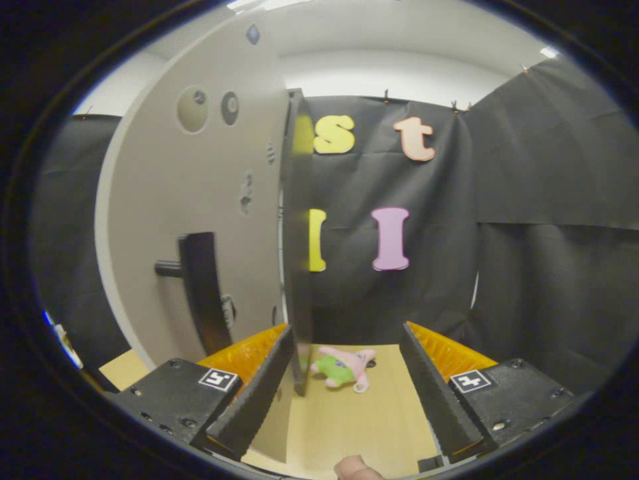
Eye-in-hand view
1. In this picture, how far from the camera is point 287,214? A rough figure will do. Tell me briefly.
Somewhere near 17 in.
2. depth check: point 491,379 beyond point 510,183?
No
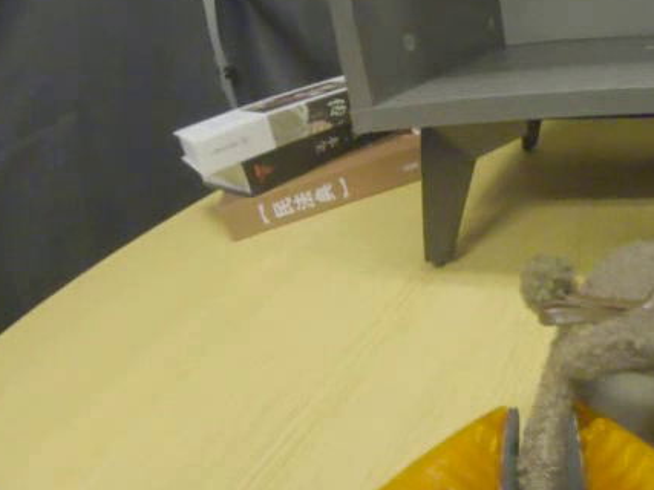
3. In this picture, how far from the camera is point 418,420? A rough figure will do. Tell me briefly.
Somewhere near 9 in.
4. depth check: the tabletop at 228,363 beyond point 216,100?
No
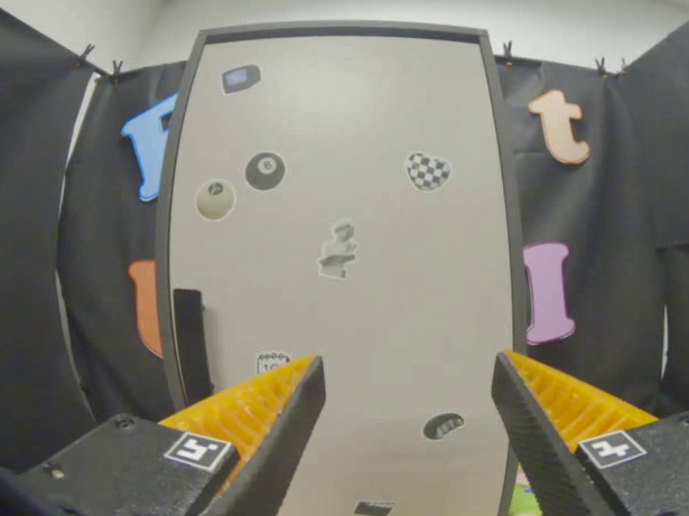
5. In this picture, how far from the camera is the eight-ball sticker at 264,170? A rough figure will do. Tell me briefly.
Somewhere near 15 in.
6. depth check: the square coded marker at 199,450 beyond the shoe cabinet door at 345,279?
No
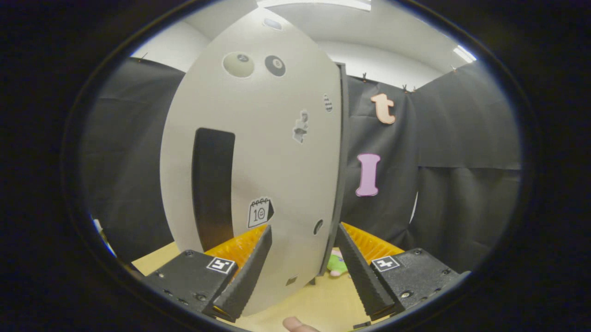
7. In this picture, how far from the camera is point 426,162? A rough figure will do. Tell me briefly.
Somewhere near 32 in.
